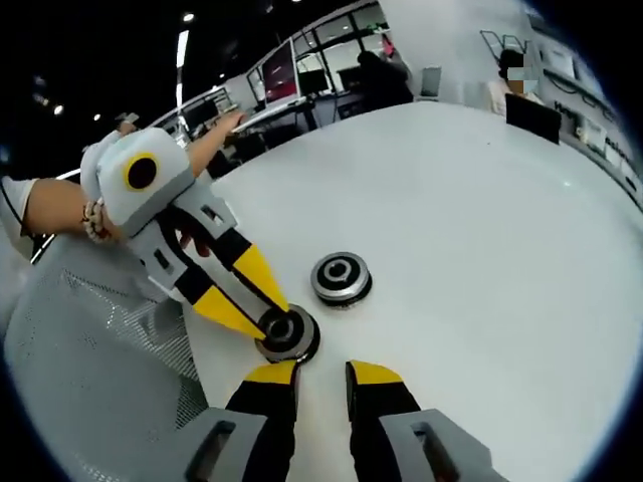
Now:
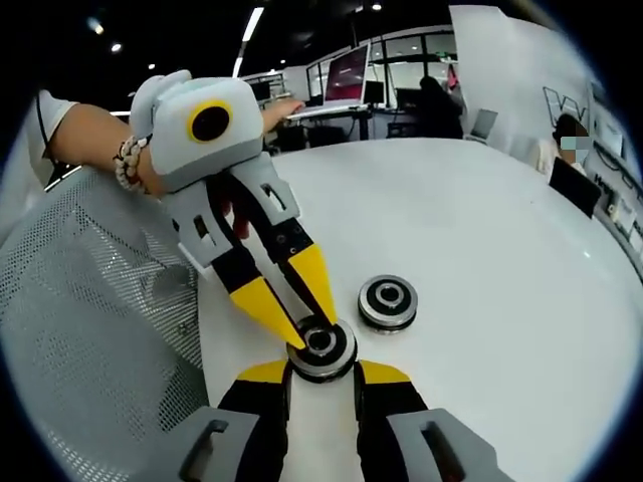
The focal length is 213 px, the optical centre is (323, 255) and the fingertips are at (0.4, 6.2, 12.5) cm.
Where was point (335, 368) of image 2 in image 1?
[300, 350]
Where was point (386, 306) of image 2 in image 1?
[337, 282]
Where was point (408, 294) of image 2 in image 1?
[356, 265]
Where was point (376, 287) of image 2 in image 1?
[324, 267]
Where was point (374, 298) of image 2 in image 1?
[324, 278]
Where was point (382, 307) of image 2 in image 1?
[333, 284]
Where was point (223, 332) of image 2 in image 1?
[209, 344]
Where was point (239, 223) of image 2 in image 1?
[199, 245]
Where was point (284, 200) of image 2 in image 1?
[222, 214]
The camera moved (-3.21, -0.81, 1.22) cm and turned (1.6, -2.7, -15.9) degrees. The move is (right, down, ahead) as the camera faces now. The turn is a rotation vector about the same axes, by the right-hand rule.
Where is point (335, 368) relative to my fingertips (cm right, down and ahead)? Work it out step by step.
Match in image 1: (300, 350)
Lens distortion: too large to triangulate
Depth: about 10.9 cm
Right of the camera: about 0.7 cm
Down from the camera: about 6.4 cm
From the fingertips = (right, down, depth) - fingertips = (0.7, 6.4, 10.9) - (0.4, 6.2, 12.5) = (0.3, 0.2, -1.6) cm
Is that point where the fingertips would close? yes
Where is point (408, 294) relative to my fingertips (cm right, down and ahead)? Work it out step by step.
Match in image 1: (356, 265)
Lens distortion: too large to triangulate
Depth: about 13.9 cm
Right of the camera: about 5.9 cm
Down from the camera: about 2.7 cm
From the fingertips = (right, down, depth) - fingertips = (5.9, 2.7, 13.9) - (0.4, 6.2, 12.5) = (5.5, -3.5, 1.4) cm
Is that point where the fingertips would close? no
